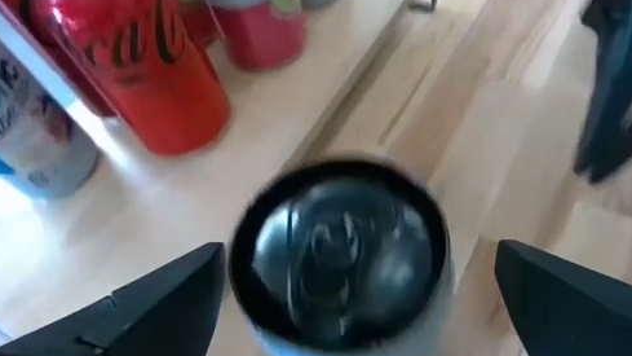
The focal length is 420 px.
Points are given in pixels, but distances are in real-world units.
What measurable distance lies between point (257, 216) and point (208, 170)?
16.9 centimetres

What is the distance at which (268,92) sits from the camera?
0.305 m

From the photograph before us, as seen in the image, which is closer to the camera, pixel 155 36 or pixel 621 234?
pixel 155 36

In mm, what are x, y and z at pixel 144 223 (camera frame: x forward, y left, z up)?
(259, 106, -28)

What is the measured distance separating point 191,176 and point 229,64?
10.6 cm

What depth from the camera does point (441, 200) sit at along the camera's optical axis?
28.0cm

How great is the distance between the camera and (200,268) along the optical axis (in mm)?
90

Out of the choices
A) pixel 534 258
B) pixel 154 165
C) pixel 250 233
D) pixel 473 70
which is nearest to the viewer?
pixel 534 258

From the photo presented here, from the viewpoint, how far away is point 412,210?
0.351ft

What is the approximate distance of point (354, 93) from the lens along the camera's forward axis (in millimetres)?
354

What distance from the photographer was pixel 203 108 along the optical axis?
0.859 feet

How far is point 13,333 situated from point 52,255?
0.047 metres

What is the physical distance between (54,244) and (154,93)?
11.8 centimetres

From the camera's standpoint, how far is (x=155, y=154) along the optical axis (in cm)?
29.0

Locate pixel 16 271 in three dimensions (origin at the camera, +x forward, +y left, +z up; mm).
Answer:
(254, 182, -57)

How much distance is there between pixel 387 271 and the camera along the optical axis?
10.0 centimetres

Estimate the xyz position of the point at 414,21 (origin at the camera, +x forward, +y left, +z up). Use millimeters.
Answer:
(394, -92, 147)

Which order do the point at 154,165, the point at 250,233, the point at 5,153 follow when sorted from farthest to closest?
the point at 154,165, the point at 5,153, the point at 250,233

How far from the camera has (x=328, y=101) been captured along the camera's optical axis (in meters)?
0.289

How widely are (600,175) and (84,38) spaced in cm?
22.7

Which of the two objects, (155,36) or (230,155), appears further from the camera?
(230,155)

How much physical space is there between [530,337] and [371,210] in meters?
0.046

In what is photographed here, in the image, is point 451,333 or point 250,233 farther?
point 451,333
